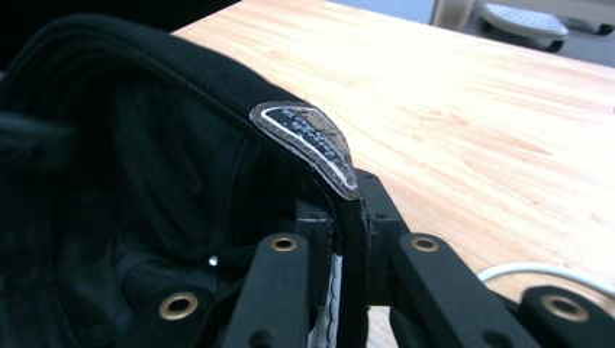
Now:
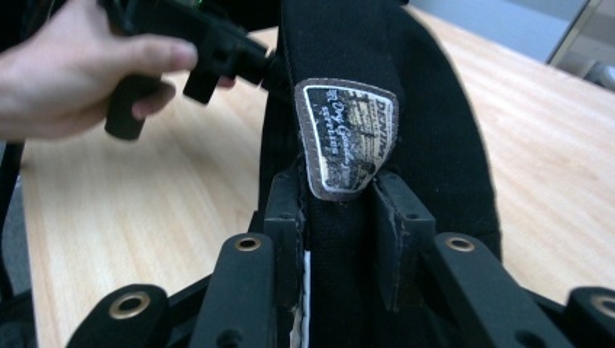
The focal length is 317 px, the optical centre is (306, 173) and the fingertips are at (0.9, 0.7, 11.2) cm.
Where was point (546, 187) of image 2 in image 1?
[422, 146]
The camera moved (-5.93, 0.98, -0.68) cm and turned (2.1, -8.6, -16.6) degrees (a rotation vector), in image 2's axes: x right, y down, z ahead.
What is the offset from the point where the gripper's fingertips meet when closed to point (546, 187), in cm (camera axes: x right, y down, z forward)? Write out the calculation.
Match in image 1: (422, 146)
Lens distortion: small
With the camera's turn undone = (422, 146) rotated by (-2.1, 8.6, 16.6) degrees = (480, 200)
Parallax in x = 480 - 546 = -66 px
Pixels from centre = 480 - 306 = 174 px
Depth = (focal length · move right - pixels from centre · move ahead) / parallax = (317 · (-5.93) - 174 · (-0.68)) / (-66) = (-1879.81 - (-118.32)) / (-66) = -1761.49 / (-66) = 26.7 cm
Right of the camera ≈ 20.4 cm
Down from the camera ≈ 1.2 cm
From the fingertips = (right, down, depth) - fingertips = (20.4, 1.2, 26.7) - (0.9, 0.7, 11.2) = (19.5, 0.5, 15.5) cm
Between the fingers? no
